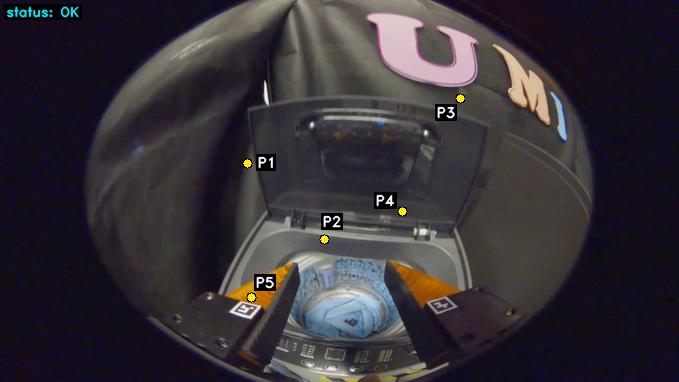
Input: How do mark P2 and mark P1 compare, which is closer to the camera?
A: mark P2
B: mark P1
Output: A
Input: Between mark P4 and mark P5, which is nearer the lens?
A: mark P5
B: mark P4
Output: A
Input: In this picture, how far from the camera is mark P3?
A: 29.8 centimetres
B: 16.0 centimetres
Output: A
